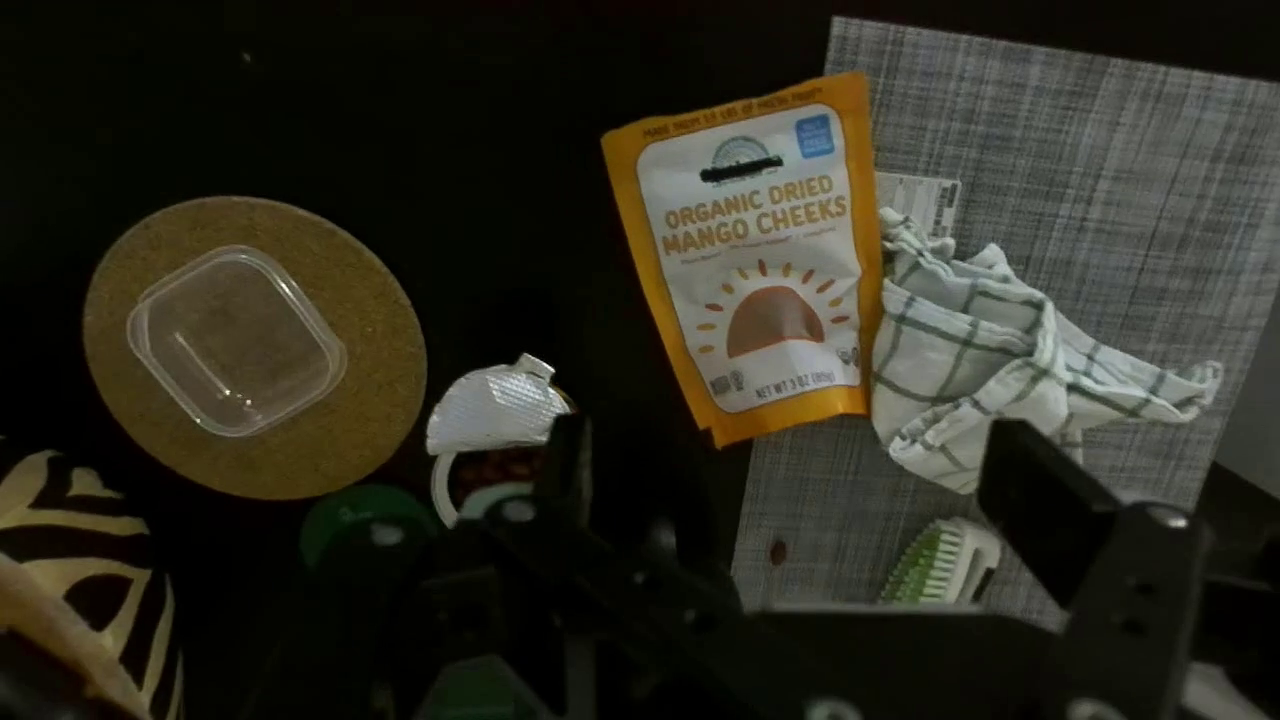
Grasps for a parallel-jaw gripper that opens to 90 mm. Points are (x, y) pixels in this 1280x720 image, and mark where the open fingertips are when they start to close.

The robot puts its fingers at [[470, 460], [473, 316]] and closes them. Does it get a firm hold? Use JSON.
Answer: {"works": true}

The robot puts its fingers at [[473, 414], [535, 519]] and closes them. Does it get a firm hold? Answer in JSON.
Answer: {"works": false, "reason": "finger_hits_object"}

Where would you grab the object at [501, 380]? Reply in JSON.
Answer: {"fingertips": [[470, 332], [527, 450]]}

